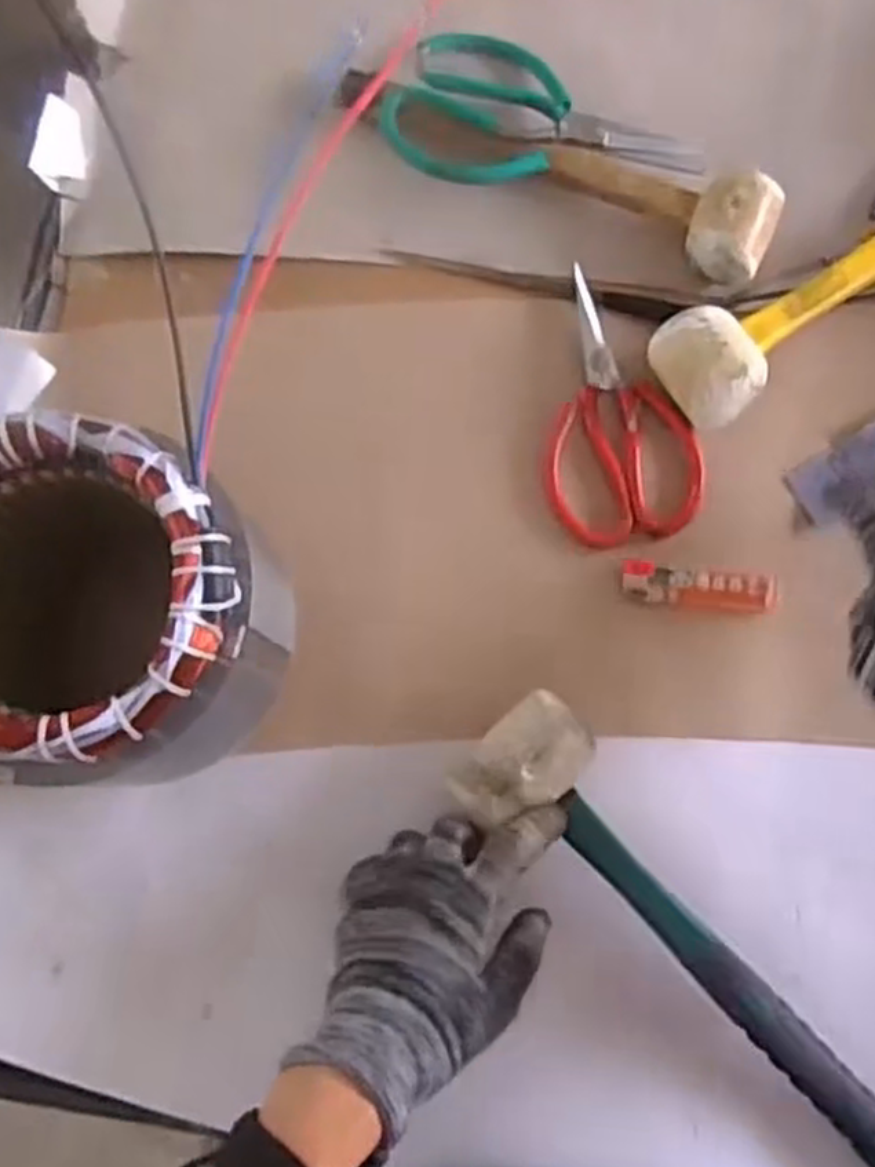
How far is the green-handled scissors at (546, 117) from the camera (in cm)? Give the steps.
Opposite edges: (388, 145), (684, 147)
Actual size across the view ≈ 17.3 cm
Apparent size = √((684 − 388)² + (147 − 145)²) = 296 px
Focal length ≈ 1020 px
Depth = focal length × actual size / apparent size = 1020 × 17.3 / 296 = 59.6 cm
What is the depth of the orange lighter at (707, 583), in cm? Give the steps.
Opposite edges: (618, 578), (776, 598)
Actual size across the view ≈ 8.7 cm
Apparent size = √((776 − 618)² + (598 − 578)²) = 159 px
Depth = focal length × actual size / apparent size = 1020 × 8.7 / 159 = 55.8 cm
